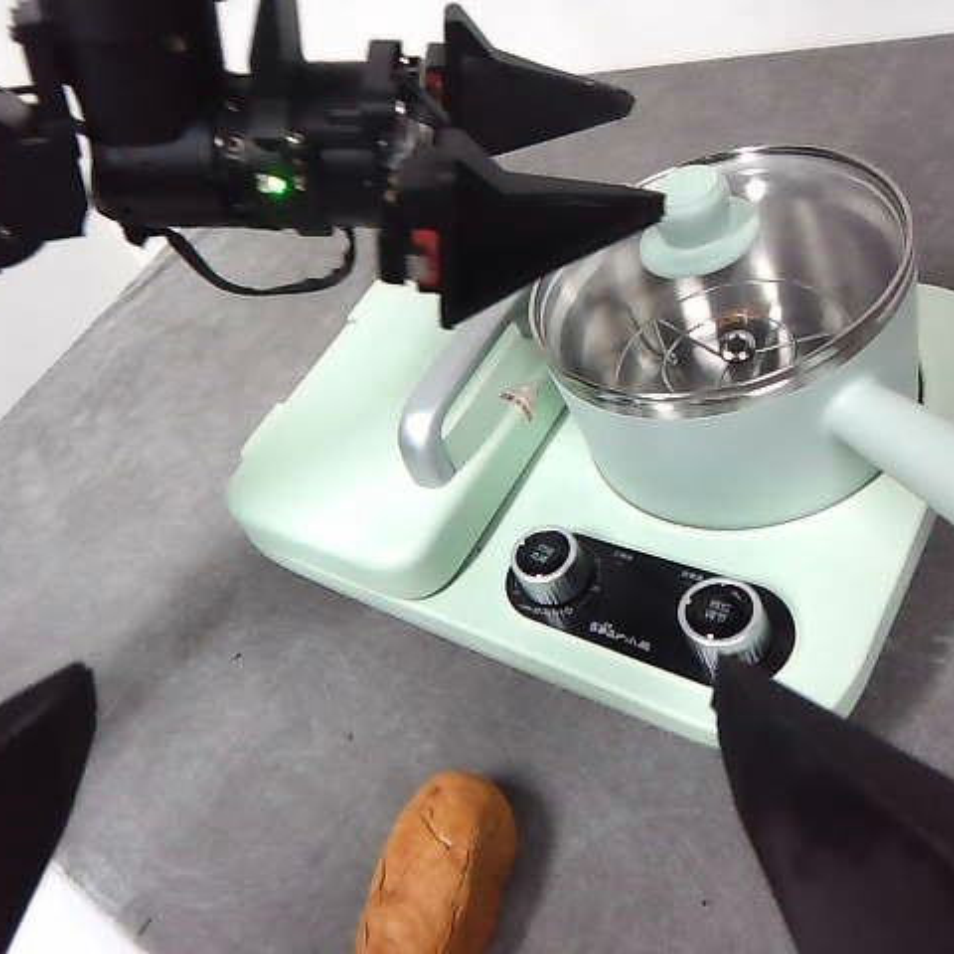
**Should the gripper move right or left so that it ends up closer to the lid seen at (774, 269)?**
right

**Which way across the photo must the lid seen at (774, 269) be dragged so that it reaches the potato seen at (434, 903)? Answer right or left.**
left

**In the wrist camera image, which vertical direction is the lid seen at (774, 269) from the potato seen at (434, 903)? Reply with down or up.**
up

